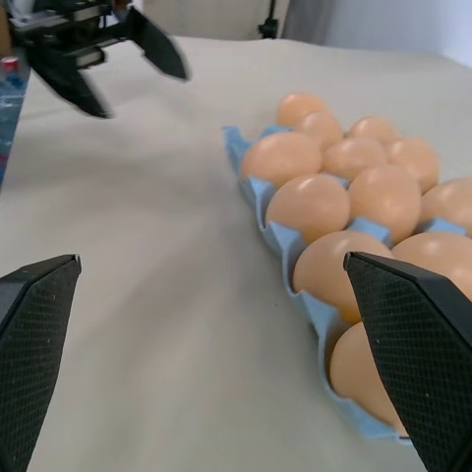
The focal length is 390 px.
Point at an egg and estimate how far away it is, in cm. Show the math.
Position in the image: (384, 194)
Edge pixels: (354, 180), (418, 217)
Size in pixels = sqrt((418 - 354)^2 + (217 - 180)^2) = 74 px
Actual size: about 4.2 cm
Depth = focal length * actual size / size in pixels = 390 * 4.2 / 74 = 22.1 cm
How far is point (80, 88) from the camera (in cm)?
25.5
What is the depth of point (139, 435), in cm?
14.6
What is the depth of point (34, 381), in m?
0.073
